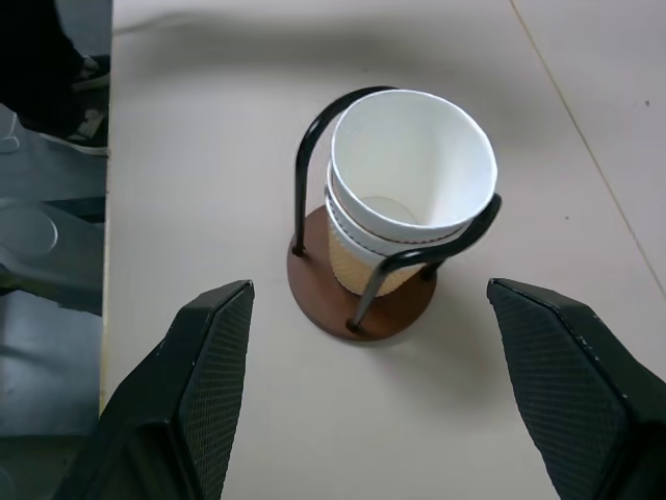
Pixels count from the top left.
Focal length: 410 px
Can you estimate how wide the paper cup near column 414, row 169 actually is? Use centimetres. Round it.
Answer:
7 cm
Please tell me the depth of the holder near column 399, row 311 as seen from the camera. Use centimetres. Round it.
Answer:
28 cm
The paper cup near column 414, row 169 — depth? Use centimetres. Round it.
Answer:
22 cm
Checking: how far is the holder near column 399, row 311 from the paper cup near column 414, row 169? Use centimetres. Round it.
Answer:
10 cm
